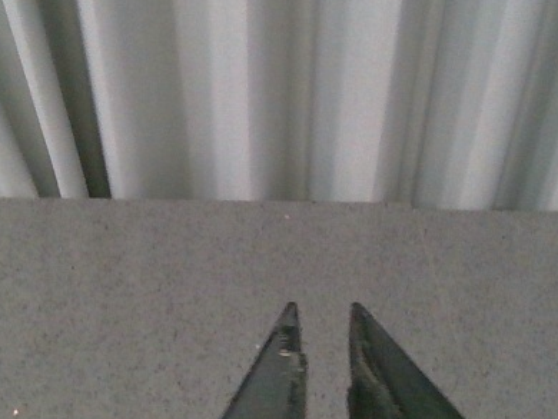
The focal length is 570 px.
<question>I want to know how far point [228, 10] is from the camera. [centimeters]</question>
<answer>51.9 cm</answer>
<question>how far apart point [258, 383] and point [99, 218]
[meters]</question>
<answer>0.544 m</answer>
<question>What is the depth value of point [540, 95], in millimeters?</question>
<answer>593 mm</answer>
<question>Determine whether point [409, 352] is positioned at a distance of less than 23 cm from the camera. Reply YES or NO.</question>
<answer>NO</answer>
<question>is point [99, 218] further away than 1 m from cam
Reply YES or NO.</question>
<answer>NO</answer>
